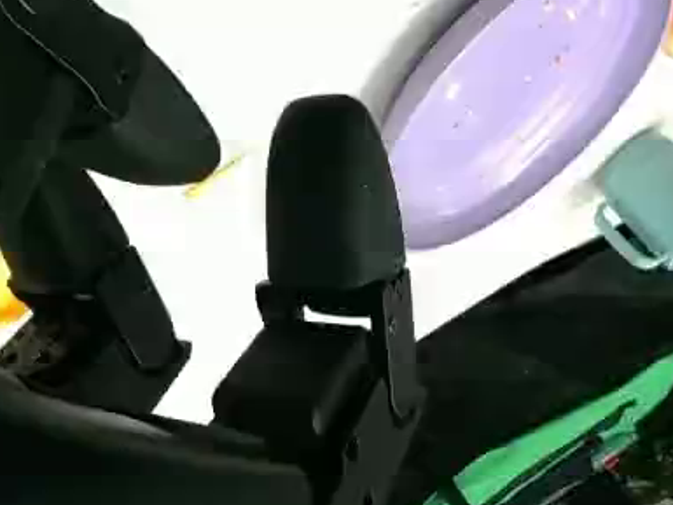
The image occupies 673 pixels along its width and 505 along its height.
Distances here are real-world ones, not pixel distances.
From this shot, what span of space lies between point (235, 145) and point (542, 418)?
784mm

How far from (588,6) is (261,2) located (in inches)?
7.75

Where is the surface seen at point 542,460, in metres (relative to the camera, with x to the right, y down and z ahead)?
(0.340, 0.344, 1.107)

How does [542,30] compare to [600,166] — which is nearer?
[542,30]

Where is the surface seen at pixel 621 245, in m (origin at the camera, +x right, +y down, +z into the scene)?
(0.228, -0.005, 0.552)

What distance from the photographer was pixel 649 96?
0.518 m

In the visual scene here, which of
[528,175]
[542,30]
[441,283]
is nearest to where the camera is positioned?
[542,30]

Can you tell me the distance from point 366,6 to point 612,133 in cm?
31.5

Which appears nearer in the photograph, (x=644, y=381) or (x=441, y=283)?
(x=441, y=283)

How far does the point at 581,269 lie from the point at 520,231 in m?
0.562

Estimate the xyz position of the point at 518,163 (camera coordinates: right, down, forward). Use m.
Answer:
(0.116, -0.056, 0.445)

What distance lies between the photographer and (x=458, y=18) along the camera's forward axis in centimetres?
32.0

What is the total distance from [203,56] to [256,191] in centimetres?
8.8

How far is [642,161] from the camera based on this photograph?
553mm

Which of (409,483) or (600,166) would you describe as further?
(409,483)

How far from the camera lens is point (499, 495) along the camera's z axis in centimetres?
108.4

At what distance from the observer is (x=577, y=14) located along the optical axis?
36.8 cm

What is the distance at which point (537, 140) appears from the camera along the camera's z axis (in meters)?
0.440

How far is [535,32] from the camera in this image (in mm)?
361

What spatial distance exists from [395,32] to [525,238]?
33.1cm

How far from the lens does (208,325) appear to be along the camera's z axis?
39.6 cm

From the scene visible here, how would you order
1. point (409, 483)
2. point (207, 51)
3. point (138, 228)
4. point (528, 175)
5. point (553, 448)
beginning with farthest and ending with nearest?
point (553, 448) > point (409, 483) > point (528, 175) > point (138, 228) > point (207, 51)

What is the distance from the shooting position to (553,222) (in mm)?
603
